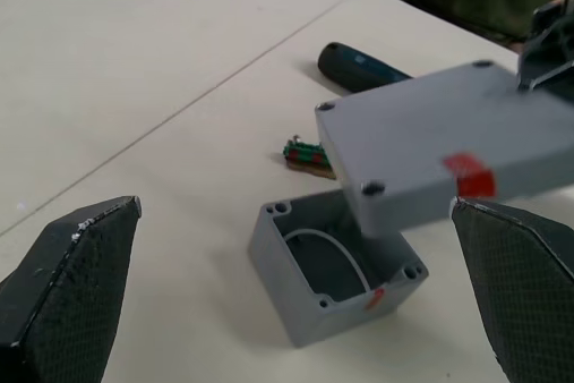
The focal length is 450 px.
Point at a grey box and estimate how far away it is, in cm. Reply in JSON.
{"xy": [322, 296], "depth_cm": 22.8}
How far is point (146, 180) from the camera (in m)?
0.31
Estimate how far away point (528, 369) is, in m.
0.07
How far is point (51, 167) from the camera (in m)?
0.30
